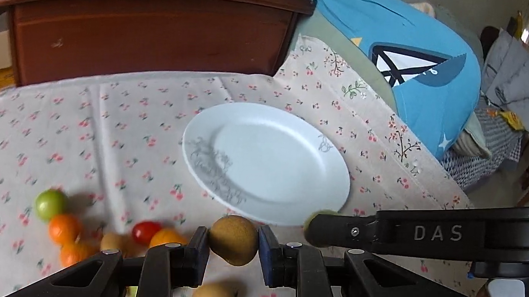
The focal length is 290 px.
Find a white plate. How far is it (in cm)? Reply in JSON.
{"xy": [257, 157], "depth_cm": 33.6}
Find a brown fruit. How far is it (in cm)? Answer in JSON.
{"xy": [234, 238], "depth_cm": 13.9}
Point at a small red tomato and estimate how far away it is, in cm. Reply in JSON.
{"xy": [145, 230], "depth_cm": 21.8}
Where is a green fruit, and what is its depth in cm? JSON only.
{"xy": [51, 202], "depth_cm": 20.0}
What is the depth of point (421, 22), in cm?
27.5
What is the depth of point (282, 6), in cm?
39.9
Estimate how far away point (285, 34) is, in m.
0.460
